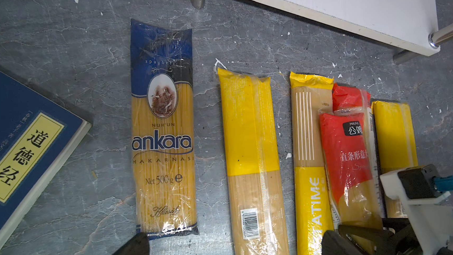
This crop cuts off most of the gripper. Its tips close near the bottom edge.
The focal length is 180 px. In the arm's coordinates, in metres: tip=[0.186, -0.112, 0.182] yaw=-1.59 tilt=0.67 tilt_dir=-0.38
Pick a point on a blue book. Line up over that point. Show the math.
Blue book: pixel (35, 133)
Spot straight below the gripper: (202, 199)
Error right in the image ≈ -0.193 m
Error up in the image ≈ 0.077 m
Image right, in the arm's axes = (cos(yaw), sin(yaw)) = (cos(-1.59), sin(-1.59)) = (-0.019, -1.000)
Image up, in the arm's axes = (-sin(yaw), cos(yaw)) = (1.000, -0.019)
Move = error right * image right + error up * image up = -0.193 * (-0.019, -1.000) + 0.077 * (1.000, -0.019) = (0.081, 0.192) m
Target = tip + move = (0.186, -0.112) + (0.081, 0.192) = (0.267, 0.080) m
Distance to move = sqrt(0.081^2 + 0.192^2) = 0.208 m
Lined up already (within 0.02 m)? 0.208 >= 0.02, so no
